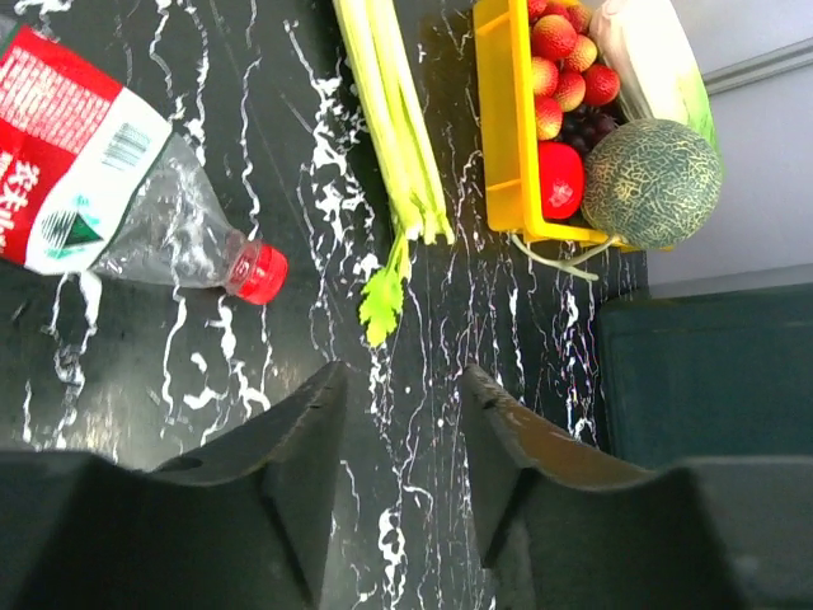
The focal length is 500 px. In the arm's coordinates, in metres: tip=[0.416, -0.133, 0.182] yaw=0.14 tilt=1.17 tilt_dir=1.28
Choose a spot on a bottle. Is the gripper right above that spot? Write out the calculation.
Bottle: pixel (108, 196)
Spot straight below the gripper: (181, 369)
Gap right in the image ~ -0.054 m
Gap up in the image ~ 0.070 m
Image right, in the arm's axes = (cos(yaw), sin(yaw)) = (cos(0.14), sin(0.14)) = (0.990, 0.140)
Image up, in the arm's axes = (-sin(yaw), cos(yaw)) = (-0.140, 0.990)
Move = gap right * image right + gap up * image up = -0.054 * (0.990, 0.140) + 0.070 * (-0.140, 0.990) = (-0.063, 0.062) m
New position = tip + move = (0.416, -0.133) + (-0.063, 0.062) = (0.353, -0.071) m
Distance to move = sqrt((-0.063)**2 + 0.062**2) = 0.088 m
Lined up (within 0.02 m)? 0.088 >= 0.02, so no
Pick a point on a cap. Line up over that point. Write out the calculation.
Cap: pixel (263, 282)
Spot straight below the gripper: (181, 369)
Gap right in the image ~ 0.026 m
Gap up in the image ~ 0.047 m
Image right, in the arm's axes = (cos(yaw), sin(yaw)) = (cos(0.14), sin(0.14)) = (0.990, 0.140)
Image up, in the arm's axes = (-sin(yaw), cos(yaw)) = (-0.140, 0.990)
Move = gap right * image right + gap up * image up = 0.026 * (0.990, 0.140) + 0.047 * (-0.140, 0.990) = (0.019, 0.050) m
New position = tip + move = (0.416, -0.133) + (0.019, 0.050) = (0.435, -0.083) m
Distance to move = sqrt(0.019**2 + 0.050**2) = 0.053 m
Lined up before the move (within 0.02 m)? 0.053 >= 0.02, so no
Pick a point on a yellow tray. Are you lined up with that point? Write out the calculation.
Yellow tray: pixel (501, 19)
Spot straight below the gripper: (181, 369)
Gap right in the image ~ 0.237 m
Gap up in the image ~ 0.314 m
Image right, in the arm's axes = (cos(yaw), sin(yaw)) = (cos(0.14), sin(0.14)) = (0.990, 0.140)
Image up, in the arm's axes = (-sin(yaw), cos(yaw)) = (-0.140, 0.990)
Move = gap right * image right + gap up * image up = 0.237 * (0.990, 0.140) + 0.314 * (-0.140, 0.990) = (0.191, 0.344) m
New position = tip + move = (0.416, -0.133) + (0.191, 0.344) = (0.607, 0.211) m
Distance to move = sqrt(0.191**2 + 0.344**2) = 0.393 m
Lined up (within 0.02 m)? 0.393 >= 0.02, so no
